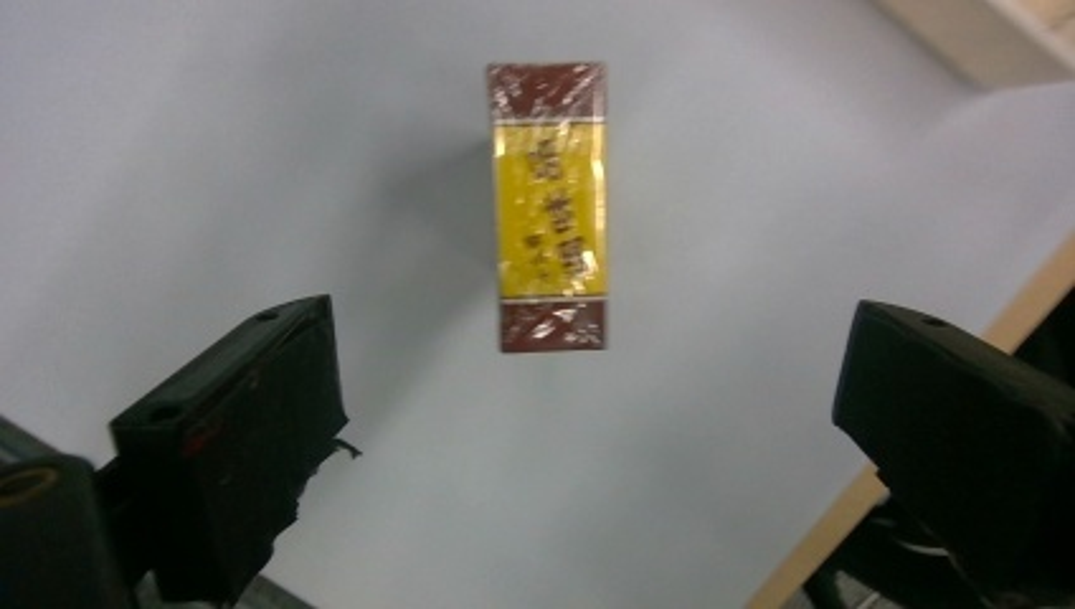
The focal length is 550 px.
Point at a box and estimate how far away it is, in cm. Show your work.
Position in the image: (546, 206)
Edge pixels: (545, 65), (556, 351)
Span in pixels = √((556 - 545)² + (351 - 65)²) = 286 px
Real span ≈ 5.8 cm
Depth = focal length · real span / span in pixels = 550 · 5.8 / 286 = 11.2 cm
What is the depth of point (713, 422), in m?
0.251
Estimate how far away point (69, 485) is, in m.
0.053
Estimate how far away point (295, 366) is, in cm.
8.0
